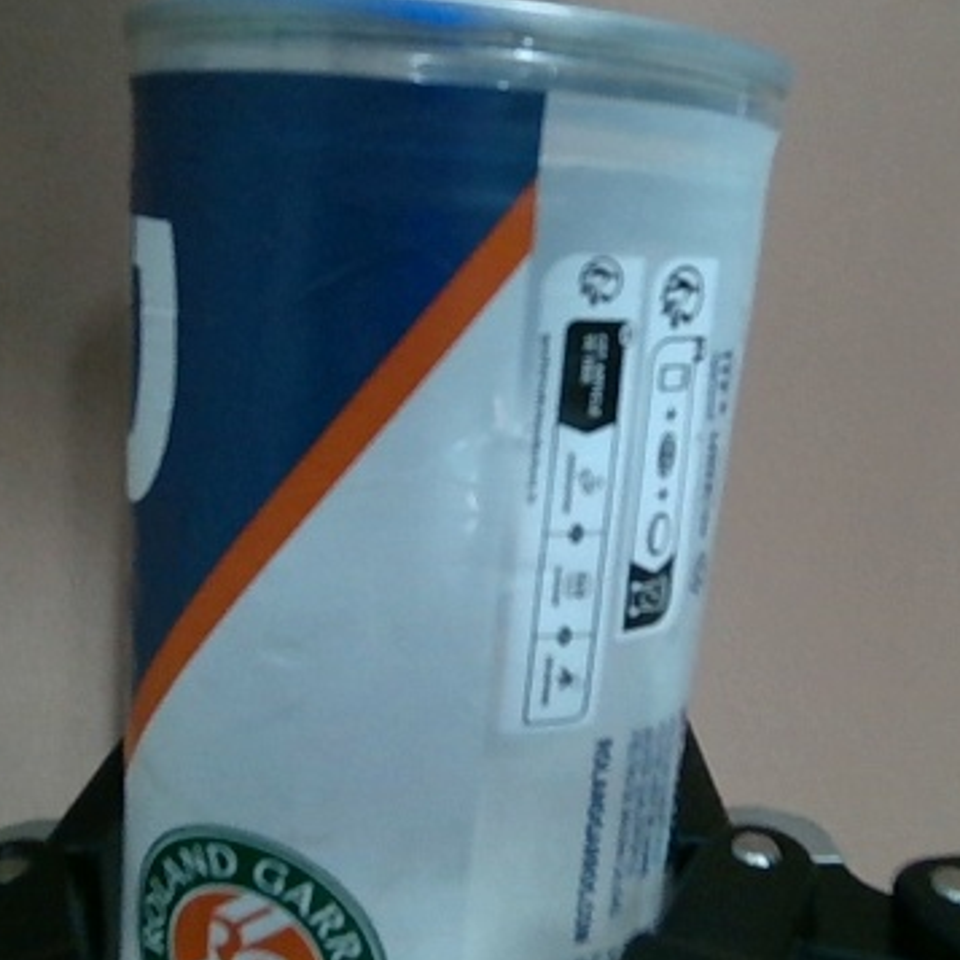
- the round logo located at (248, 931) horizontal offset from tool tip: 0.5 inches left
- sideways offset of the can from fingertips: 0.3 inches right
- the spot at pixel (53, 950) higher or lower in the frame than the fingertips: lower
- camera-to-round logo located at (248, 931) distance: 4.1 inches
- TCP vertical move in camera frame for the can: up
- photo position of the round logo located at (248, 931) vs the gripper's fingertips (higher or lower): lower
